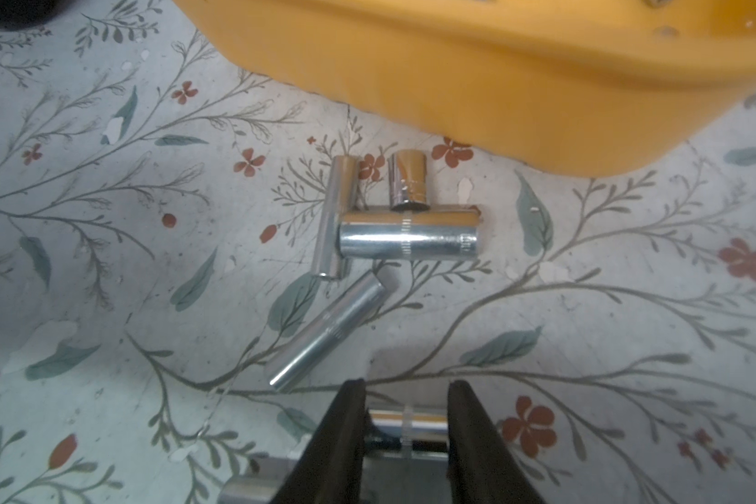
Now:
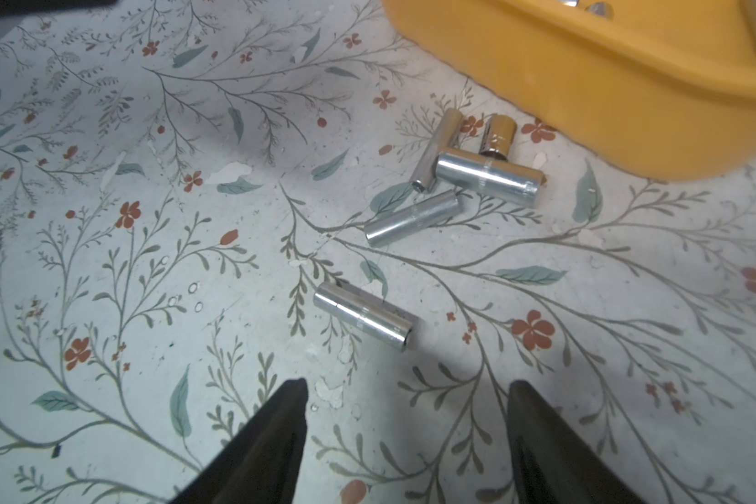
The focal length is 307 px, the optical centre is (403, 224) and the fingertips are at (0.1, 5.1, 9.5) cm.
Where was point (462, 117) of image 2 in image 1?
[356, 160]
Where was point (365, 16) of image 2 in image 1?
[194, 55]
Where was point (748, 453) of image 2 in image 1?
out of view
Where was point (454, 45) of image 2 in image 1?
[314, 74]
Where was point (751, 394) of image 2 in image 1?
out of view
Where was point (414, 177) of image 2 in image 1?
[317, 265]
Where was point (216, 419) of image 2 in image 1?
out of view
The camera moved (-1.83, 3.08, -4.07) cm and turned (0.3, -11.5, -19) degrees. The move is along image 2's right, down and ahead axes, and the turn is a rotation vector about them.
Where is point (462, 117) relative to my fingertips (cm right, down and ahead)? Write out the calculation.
Match in image 1: (356, 160)
Lens distortion: small, but non-square pixels can throw off triangulation
Estimated depth ≈ 16.8 cm
Right of the camera ≈ 3.2 cm
Down from the camera ≈ -5.5 cm
From the fingertips = (right, down, depth) − fingertips = (3.2, -5.5, 16.8) − (0.1, 5.1, 9.5) = (3.1, -10.6, 7.3) cm
If I closed now, would that point be between the fingertips? no
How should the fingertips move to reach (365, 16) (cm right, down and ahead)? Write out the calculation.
Match in image 1: (194, 55)
Lens distortion: small, but non-square pixels can throw off triangulation
Estimated depth ≈ 23.1 cm
Right of the camera ≈ -2.9 cm
Down from the camera ≈ -14.6 cm
From the fingertips = (right, down, depth) − fingertips = (-2.9, -14.6, 23.1) − (0.1, 5.1, 9.5) = (-3.0, -19.7, 13.6) cm
If I closed now, would that point be between the fingertips? no
